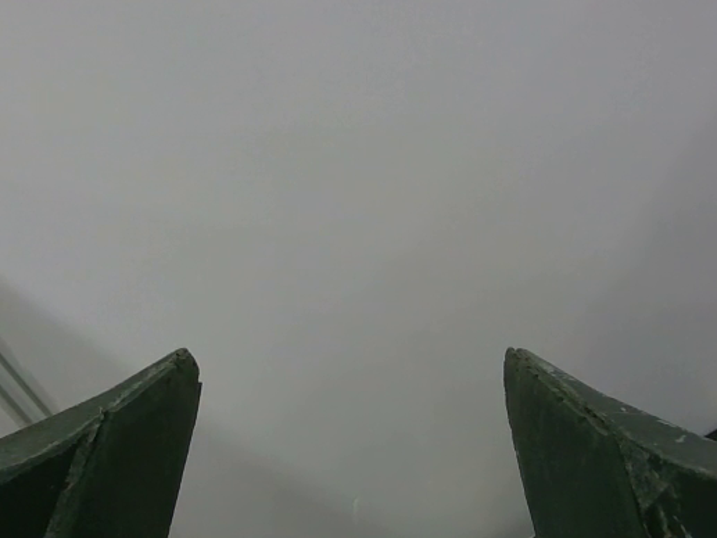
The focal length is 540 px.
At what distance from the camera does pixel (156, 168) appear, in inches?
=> 21.5
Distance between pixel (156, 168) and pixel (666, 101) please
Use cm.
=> 49.8
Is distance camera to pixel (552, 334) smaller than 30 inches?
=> Yes
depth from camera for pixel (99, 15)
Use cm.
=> 50.2
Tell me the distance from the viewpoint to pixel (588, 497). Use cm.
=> 9.4
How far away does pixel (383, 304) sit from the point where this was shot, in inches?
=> 23.3
